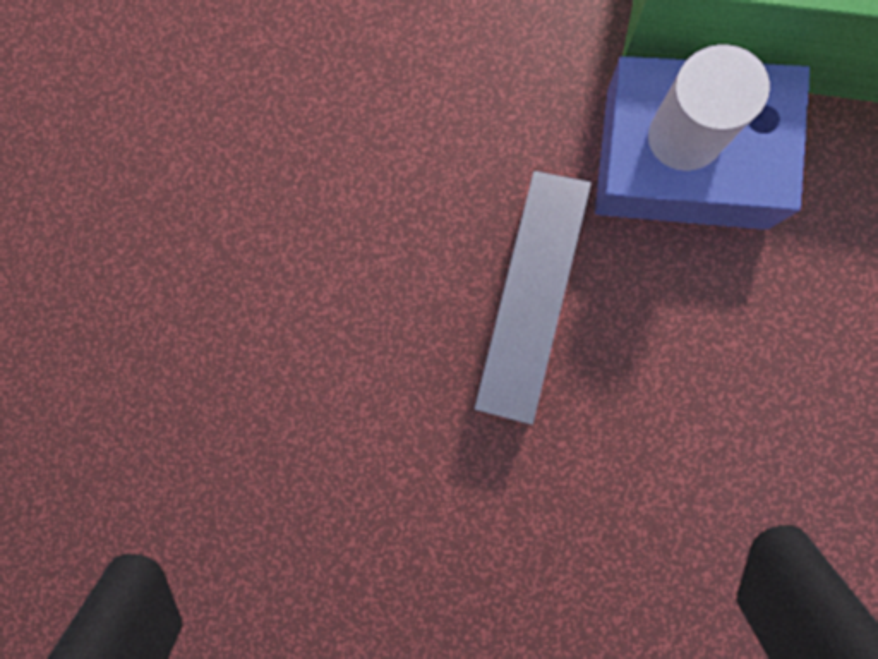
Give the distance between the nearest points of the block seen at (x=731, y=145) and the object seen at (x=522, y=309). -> ~0.006 metres
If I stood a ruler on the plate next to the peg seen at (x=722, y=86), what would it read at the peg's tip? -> ~0.036 metres
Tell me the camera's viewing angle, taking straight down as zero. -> ~9°
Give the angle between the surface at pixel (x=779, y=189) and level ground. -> ~0°
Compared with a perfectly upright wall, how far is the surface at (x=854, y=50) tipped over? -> ~0°
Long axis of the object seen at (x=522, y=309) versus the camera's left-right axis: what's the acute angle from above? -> ~76°
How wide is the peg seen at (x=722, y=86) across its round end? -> ~0.030 metres
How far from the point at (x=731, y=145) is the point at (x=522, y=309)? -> ~0.106 metres
